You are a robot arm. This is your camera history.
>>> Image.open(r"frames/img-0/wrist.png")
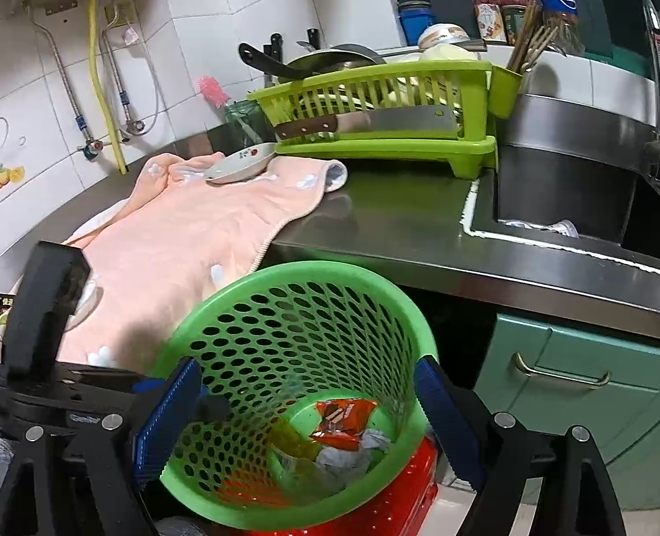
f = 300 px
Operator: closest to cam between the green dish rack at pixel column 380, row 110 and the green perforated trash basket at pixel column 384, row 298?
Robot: The green perforated trash basket
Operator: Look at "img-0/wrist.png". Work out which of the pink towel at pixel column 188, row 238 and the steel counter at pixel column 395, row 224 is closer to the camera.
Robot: The steel counter
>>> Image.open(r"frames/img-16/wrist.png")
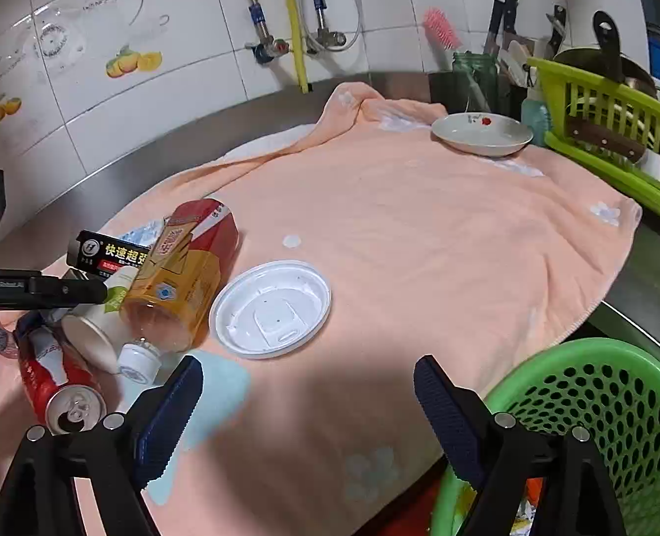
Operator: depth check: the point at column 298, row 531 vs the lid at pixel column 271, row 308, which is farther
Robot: The lid at pixel column 271, row 308
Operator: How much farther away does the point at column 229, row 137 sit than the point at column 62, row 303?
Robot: Around 13.6 inches
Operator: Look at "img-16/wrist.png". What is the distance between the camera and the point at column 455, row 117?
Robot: Around 19.4 inches
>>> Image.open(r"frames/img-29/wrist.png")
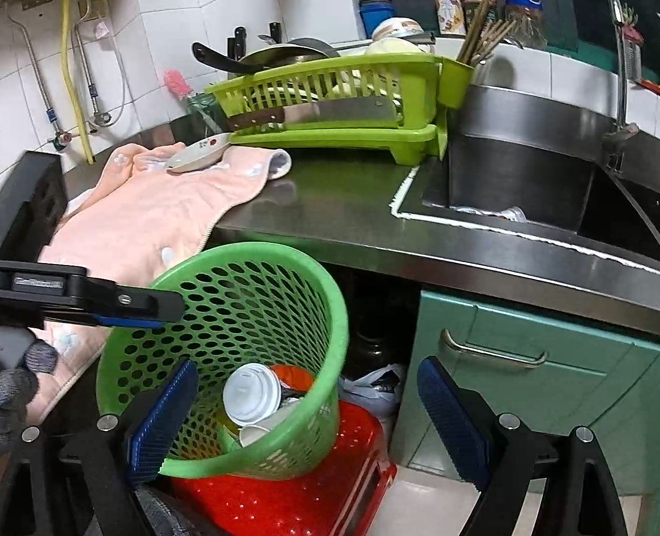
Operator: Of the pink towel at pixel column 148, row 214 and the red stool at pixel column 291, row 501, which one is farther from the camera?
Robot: The pink towel
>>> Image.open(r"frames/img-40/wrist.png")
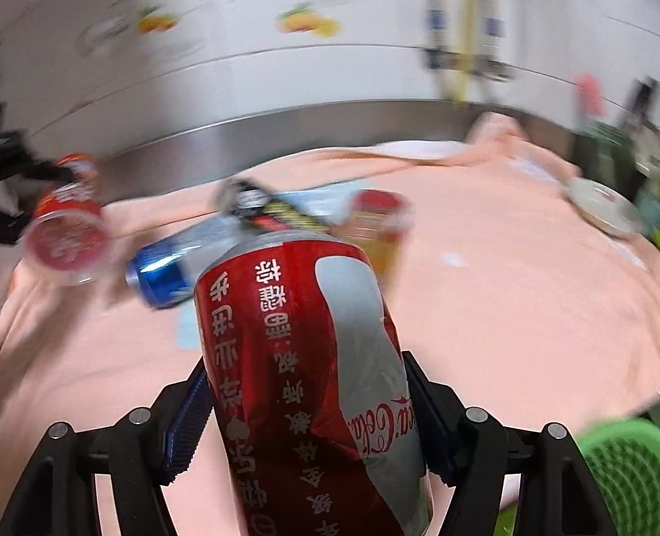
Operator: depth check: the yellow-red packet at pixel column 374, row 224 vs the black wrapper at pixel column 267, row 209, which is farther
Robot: The black wrapper
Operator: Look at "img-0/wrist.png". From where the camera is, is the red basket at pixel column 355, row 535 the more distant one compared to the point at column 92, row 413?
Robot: Yes
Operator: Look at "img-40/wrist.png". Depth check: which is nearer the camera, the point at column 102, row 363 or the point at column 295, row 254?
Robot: The point at column 295, row 254
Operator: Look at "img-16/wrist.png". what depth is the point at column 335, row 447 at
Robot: Around 5.9 inches
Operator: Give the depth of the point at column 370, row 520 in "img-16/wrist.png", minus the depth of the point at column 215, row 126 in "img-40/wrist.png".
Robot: -10.9 inches
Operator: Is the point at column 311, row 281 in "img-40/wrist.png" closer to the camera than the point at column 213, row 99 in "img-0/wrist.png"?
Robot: Yes
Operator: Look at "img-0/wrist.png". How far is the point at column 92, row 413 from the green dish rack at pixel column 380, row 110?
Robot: Around 18.1 inches
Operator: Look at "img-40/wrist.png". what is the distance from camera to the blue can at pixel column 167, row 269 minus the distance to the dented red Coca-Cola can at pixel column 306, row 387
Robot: Around 7.0 inches
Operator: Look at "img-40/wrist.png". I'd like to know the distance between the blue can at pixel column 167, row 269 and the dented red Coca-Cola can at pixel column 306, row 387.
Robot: Around 9.1 inches
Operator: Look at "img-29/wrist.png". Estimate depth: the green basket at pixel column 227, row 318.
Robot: Around 16.1 inches
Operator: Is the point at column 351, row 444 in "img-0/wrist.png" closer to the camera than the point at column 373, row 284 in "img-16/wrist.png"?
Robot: No
